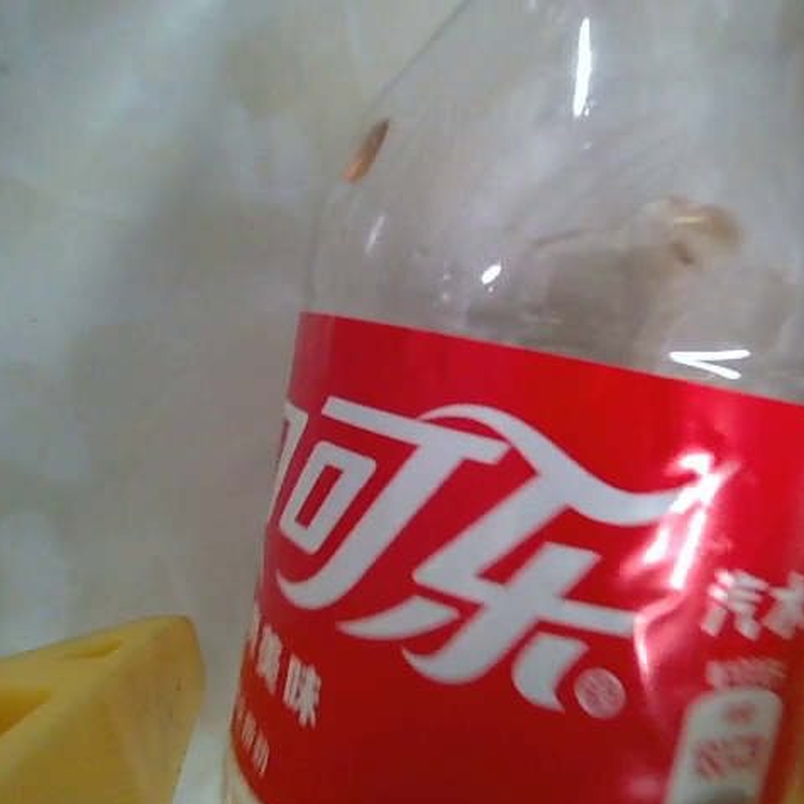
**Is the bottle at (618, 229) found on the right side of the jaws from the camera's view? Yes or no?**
yes

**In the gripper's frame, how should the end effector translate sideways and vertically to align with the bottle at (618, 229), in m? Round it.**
0.02 to the right / 0.05 up

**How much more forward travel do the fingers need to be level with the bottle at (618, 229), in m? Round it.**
0.04

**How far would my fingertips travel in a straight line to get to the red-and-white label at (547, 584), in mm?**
49

